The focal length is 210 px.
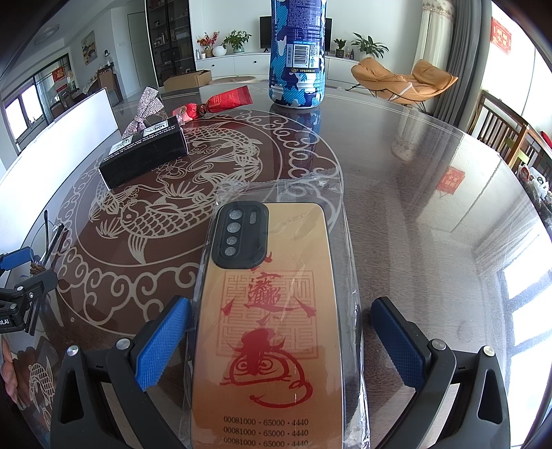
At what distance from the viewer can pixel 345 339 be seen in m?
0.104

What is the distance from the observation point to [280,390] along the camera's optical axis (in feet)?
0.233

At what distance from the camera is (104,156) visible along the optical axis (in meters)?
0.168

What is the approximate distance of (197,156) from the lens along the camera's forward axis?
20.8 cm

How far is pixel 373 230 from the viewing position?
0.149 m

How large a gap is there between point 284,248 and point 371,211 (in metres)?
0.086

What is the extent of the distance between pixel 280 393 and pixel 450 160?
35.5cm

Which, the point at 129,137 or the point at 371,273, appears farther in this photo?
the point at 129,137

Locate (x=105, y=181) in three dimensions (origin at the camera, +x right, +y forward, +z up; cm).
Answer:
(-19.3, 17.3, 6.2)

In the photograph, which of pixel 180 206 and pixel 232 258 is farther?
pixel 180 206

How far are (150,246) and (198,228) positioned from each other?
0.133ft

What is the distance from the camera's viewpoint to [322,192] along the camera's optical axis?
0.172m

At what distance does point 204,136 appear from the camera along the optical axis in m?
0.235

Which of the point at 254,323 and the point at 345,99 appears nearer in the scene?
the point at 254,323

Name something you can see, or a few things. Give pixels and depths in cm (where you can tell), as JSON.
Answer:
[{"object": "clear plastic sleeve", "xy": [267, 328]}, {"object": "red foil snack packet", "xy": [231, 98], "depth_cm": 25.7}, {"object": "black box", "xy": [145, 155], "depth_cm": 18.3}]

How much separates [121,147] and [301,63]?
0.830ft

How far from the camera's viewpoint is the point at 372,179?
0.606 feet

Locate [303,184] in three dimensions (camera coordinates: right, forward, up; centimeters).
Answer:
(2.1, 17.8, 4.5)
